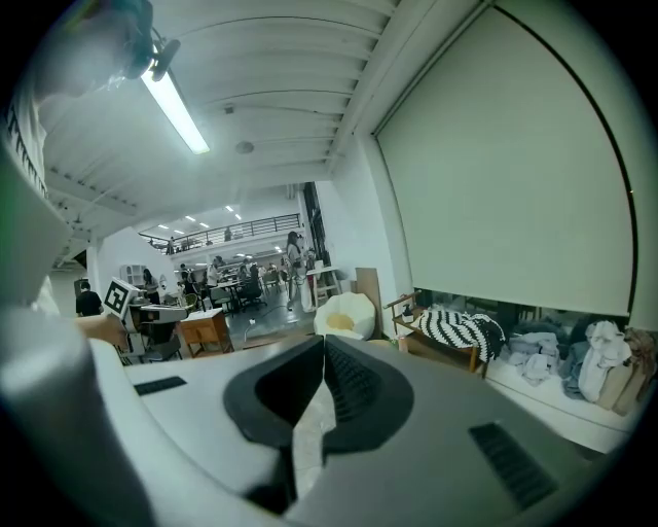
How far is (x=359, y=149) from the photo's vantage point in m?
1.600

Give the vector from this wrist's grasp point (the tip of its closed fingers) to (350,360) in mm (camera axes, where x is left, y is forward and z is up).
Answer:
(-19, -33, 1)

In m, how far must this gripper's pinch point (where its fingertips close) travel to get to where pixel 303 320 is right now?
2.783

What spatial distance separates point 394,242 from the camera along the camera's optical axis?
1.559 m

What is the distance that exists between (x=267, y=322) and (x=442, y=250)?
2966 millimetres

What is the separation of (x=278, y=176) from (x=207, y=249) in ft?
11.253

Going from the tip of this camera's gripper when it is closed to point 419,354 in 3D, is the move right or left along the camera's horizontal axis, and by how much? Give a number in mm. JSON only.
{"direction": "right", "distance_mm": 677}

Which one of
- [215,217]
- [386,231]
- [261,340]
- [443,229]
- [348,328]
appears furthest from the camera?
[215,217]

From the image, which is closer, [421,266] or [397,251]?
[421,266]

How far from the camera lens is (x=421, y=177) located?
1.161 m

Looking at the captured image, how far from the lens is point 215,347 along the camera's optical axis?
2.012 m

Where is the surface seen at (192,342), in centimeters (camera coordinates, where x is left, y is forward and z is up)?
(203.9, 175.7, -120.8)

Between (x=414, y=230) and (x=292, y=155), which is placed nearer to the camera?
(x=414, y=230)

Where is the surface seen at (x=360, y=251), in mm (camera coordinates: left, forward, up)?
(-473, 2223, 155)

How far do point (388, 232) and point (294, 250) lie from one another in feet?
5.790

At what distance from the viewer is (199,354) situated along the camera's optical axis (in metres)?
1.885

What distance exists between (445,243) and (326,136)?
6.743ft

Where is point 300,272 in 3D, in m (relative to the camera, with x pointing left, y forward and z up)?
(0.491, 2.796, -0.180)

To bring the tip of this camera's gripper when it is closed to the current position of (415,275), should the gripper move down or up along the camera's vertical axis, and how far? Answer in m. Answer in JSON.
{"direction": "down", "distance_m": 0.084}

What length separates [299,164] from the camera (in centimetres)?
244.8

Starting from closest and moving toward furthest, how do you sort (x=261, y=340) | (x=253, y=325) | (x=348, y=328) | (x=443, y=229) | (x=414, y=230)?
1. (x=443, y=229)
2. (x=414, y=230)
3. (x=348, y=328)
4. (x=261, y=340)
5. (x=253, y=325)

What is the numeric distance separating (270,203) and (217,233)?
1.900 m

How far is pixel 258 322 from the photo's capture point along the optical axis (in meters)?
2.833

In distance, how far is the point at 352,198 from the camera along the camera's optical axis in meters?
2.112

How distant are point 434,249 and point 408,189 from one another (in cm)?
62.8

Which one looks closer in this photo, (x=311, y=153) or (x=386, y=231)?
(x=386, y=231)

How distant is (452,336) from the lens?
641 mm
